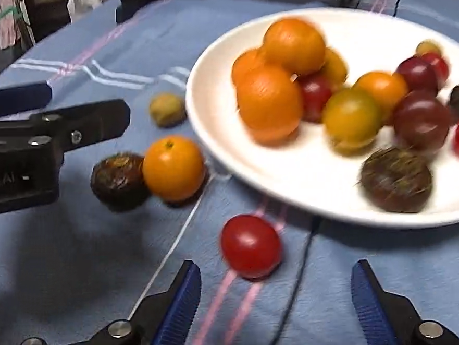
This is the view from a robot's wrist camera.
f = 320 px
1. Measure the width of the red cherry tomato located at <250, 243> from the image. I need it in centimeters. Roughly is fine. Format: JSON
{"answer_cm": 3}
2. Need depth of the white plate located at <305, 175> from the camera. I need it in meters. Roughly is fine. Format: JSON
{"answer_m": 0.19}
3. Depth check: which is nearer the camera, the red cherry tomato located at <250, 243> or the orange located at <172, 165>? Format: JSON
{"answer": "red cherry tomato"}
